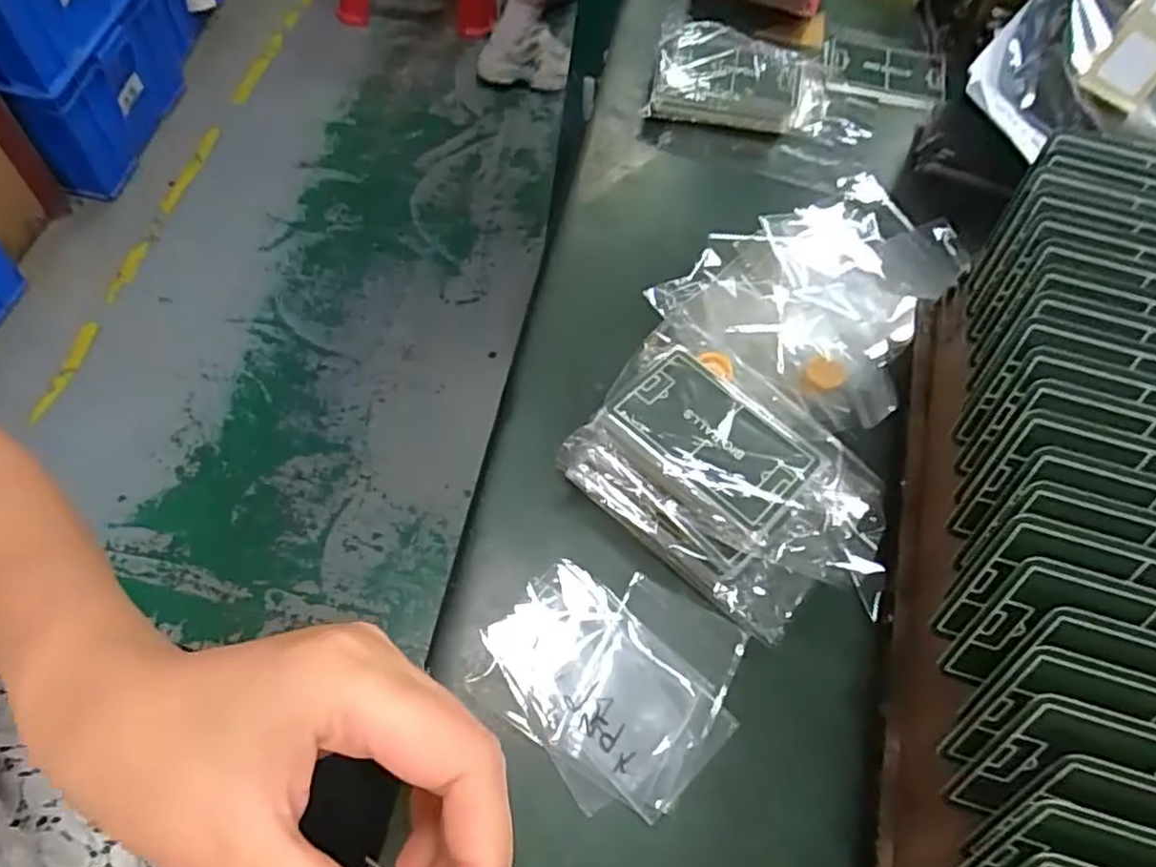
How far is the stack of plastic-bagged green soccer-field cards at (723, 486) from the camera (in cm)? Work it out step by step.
Edges: (611, 386), (871, 604)
Real size ≈ 15.6 cm
Size in pixels = √((871 − 611)² + (604 − 386)²) = 339 px
Focal length ≈ 670 px
Distance = focal length × real size / size in pixels = 670 × 15.6 / 339 = 30.8 cm
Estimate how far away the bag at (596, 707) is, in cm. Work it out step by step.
Edges: (529, 583), (712, 758)
Real size ≈ 11.1 cm
Size in pixels = √((712 − 529)² + (758 − 583)²) = 253 px
Distance = focal length × real size / size in pixels = 670 × 11.1 / 253 = 29.4 cm
